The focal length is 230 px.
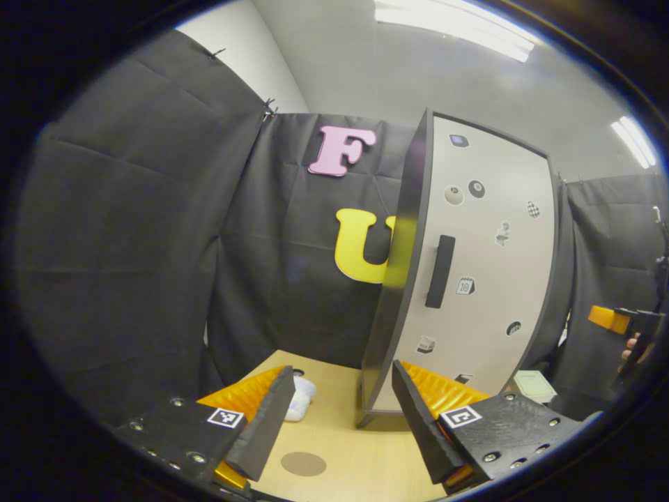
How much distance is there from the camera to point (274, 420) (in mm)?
85

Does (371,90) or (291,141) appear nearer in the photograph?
(291,141)

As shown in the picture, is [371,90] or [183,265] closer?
[183,265]

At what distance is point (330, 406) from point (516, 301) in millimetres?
630

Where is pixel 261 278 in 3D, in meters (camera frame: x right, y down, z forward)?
(-0.325, 0.137, 0.947)

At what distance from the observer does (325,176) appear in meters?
0.992

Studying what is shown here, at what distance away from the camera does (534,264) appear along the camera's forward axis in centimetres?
33.3

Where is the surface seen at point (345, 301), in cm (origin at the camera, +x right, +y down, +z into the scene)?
(4.5, 24.1, 91.3)

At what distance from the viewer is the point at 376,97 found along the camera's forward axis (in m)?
2.068

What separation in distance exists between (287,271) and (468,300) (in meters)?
0.747

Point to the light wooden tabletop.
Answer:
(352, 446)

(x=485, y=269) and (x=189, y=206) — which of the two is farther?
(x=189, y=206)

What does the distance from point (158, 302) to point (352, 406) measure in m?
0.834

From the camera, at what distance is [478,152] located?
345mm

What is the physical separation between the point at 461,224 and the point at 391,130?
94.7 cm

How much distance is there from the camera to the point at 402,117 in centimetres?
224.5

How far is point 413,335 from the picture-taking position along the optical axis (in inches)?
14.21

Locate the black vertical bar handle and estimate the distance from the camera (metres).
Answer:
[440,270], 0.342 metres

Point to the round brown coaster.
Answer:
(304, 464)

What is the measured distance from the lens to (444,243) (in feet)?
1.126
